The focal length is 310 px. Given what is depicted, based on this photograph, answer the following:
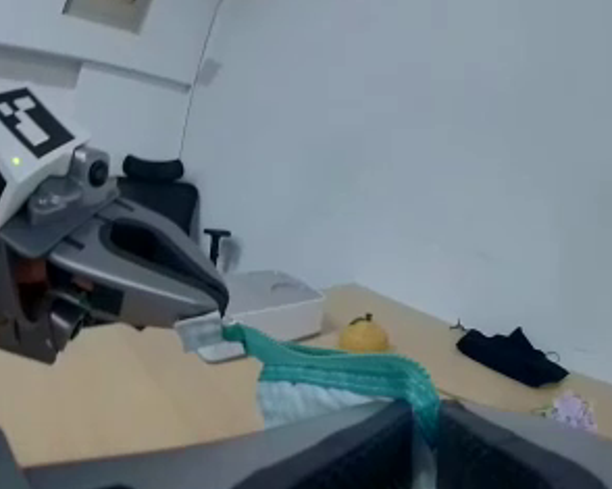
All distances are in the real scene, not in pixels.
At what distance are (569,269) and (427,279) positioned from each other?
0.394 meters

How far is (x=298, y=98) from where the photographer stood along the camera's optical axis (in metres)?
1.265

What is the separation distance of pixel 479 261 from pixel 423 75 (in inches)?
22.88

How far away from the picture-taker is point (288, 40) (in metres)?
1.340

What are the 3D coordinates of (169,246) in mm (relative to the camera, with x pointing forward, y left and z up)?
(227, 94, -1)

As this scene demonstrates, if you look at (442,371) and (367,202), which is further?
(367,202)

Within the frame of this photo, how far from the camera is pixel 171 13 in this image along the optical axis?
66.45 inches

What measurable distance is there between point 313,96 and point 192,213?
103.7 centimetres

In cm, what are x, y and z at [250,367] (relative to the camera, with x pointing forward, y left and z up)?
(54.8, 10.2, -20.7)

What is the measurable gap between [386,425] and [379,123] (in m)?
0.996

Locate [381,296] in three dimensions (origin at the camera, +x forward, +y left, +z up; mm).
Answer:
(966, -230, -164)

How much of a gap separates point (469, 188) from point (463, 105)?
239 millimetres

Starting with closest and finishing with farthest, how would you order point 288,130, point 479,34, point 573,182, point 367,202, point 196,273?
point 196,273
point 573,182
point 479,34
point 367,202
point 288,130

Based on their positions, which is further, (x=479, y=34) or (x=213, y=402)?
(x=479, y=34)

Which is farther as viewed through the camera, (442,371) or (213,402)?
(442,371)

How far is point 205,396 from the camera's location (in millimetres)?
461

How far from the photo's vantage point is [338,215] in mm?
1105

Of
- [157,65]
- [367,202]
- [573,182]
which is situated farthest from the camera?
[157,65]

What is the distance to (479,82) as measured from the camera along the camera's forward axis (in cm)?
70.3

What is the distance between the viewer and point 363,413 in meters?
0.102

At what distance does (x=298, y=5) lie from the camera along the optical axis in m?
1.306

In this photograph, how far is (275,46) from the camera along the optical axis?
1.407 metres

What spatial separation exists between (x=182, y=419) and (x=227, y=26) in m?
2.056
